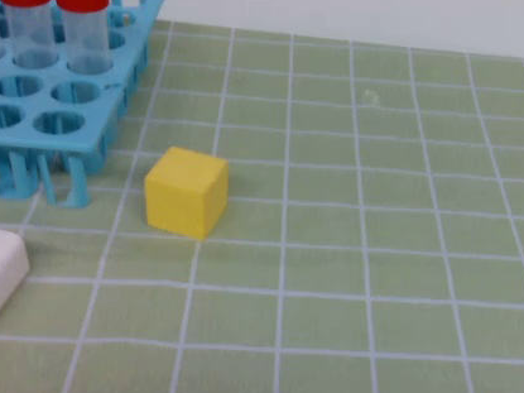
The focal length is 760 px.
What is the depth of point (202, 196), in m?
0.440
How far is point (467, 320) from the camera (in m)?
0.439
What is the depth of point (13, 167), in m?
0.448
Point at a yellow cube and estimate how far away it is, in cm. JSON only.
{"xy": [188, 181], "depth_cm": 44.5}
